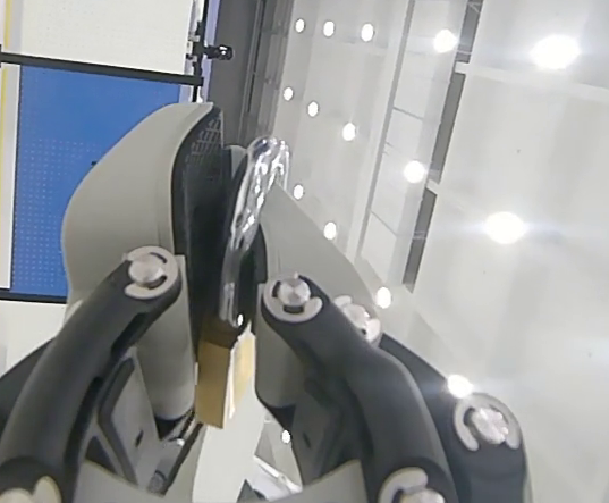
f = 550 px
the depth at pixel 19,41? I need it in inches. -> 110.7 inches
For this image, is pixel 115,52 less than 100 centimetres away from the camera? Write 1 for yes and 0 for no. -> 0
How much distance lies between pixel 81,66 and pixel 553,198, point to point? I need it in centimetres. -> 618.9 centimetres
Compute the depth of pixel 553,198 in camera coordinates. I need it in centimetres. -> 720.9 centimetres
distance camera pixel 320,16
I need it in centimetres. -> 1106.4 centimetres
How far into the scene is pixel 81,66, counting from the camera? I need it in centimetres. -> 292.5 centimetres
